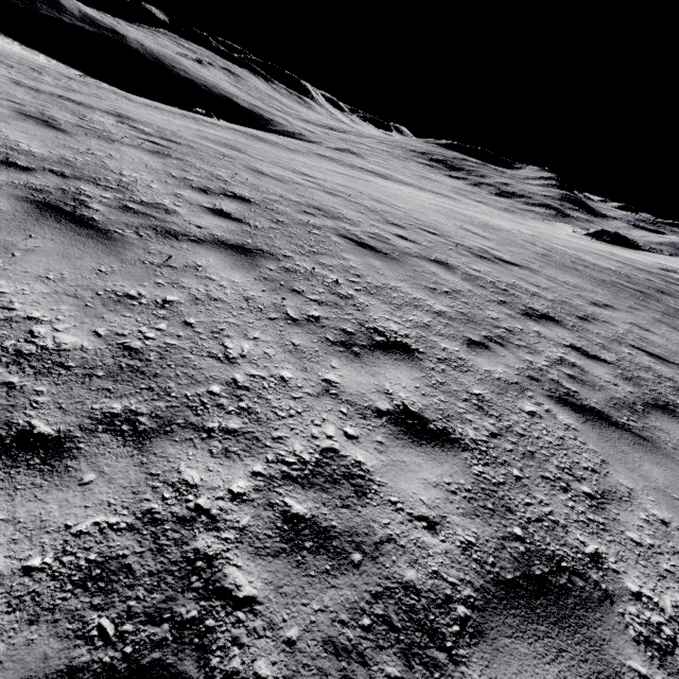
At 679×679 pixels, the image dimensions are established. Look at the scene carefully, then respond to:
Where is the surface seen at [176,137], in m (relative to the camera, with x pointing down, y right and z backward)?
(-5.35, -4.31, -8.99)

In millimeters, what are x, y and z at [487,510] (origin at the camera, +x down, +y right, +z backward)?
(1094, 945, -2168)

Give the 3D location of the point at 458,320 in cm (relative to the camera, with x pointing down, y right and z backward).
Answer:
(-25, 162, -460)

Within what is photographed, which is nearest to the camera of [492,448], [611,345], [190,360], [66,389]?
[66,389]

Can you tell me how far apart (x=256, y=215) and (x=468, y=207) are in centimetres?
4630

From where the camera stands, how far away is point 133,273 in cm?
301

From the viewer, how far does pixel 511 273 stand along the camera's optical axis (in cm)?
816

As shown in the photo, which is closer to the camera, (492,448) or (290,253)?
(492,448)

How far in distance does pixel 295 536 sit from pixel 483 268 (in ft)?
23.9

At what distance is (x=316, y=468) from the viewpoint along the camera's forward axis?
2008 millimetres

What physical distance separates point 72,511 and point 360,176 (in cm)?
4386

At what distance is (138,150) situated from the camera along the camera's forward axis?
6.22 metres

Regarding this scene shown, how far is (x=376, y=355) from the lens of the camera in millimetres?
3219

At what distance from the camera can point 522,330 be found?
5.11 m

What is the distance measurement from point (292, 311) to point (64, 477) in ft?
7.23

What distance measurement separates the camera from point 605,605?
1901mm

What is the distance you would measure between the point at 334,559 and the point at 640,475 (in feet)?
9.98

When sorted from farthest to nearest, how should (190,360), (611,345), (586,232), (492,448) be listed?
(586,232) > (611,345) > (492,448) > (190,360)

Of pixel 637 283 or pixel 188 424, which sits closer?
pixel 188 424

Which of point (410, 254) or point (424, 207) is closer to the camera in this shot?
point (410, 254)

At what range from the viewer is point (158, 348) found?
2371 mm

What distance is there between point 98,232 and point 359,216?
558 cm

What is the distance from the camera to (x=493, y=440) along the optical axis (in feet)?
9.05
